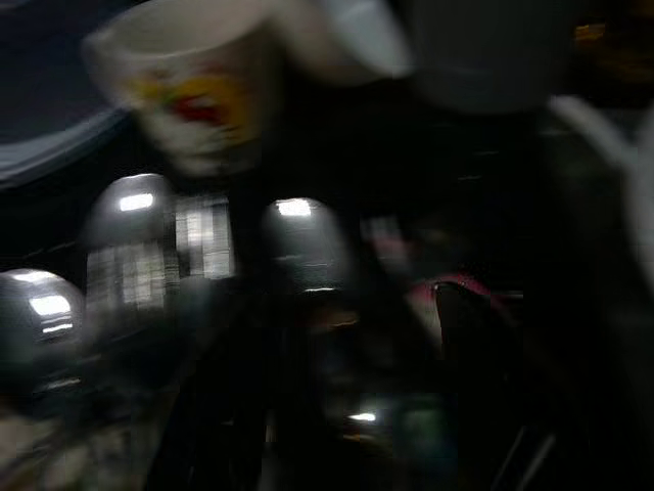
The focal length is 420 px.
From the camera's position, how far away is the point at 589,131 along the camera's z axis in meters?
0.257

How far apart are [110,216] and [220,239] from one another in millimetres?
49

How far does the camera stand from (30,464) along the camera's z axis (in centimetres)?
13.6

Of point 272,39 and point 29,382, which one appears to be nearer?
point 29,382

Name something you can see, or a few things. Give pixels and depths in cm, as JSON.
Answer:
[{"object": "white cartoon-print mug", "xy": [189, 86], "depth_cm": 20.2}]

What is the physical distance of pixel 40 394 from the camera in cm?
14.7

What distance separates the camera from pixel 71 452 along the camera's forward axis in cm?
13.7

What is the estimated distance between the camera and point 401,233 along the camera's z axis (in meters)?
0.182

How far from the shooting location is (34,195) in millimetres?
265

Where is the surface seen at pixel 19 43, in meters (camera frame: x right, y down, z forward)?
(-0.174, -0.112, 0.235)

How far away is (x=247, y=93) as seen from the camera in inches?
8.41

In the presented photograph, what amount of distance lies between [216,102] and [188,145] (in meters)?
0.032

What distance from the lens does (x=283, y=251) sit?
176 mm

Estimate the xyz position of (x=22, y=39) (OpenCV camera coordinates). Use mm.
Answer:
(-172, -114, 234)

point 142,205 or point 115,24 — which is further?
point 115,24

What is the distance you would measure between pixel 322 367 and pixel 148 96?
0.553 ft

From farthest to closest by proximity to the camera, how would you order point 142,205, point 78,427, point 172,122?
point 172,122, point 142,205, point 78,427

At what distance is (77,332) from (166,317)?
3.4 cm
